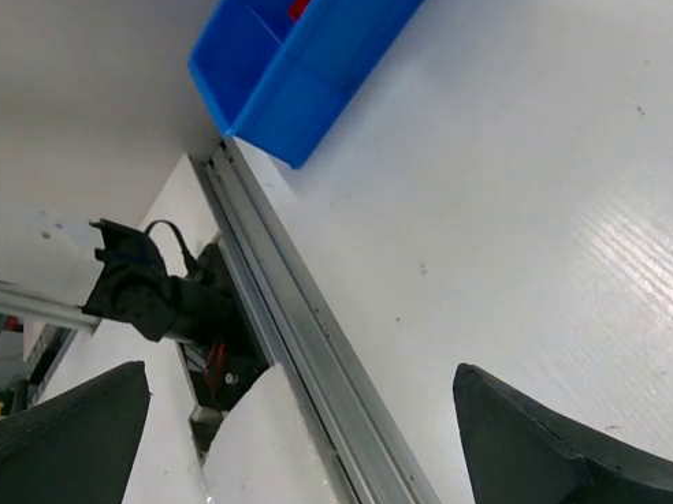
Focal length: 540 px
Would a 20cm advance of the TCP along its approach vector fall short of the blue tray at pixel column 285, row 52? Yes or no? Yes.
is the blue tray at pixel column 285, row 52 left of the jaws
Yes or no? Yes.
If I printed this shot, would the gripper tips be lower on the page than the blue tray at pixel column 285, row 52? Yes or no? Yes.
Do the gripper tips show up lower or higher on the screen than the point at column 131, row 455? Higher.
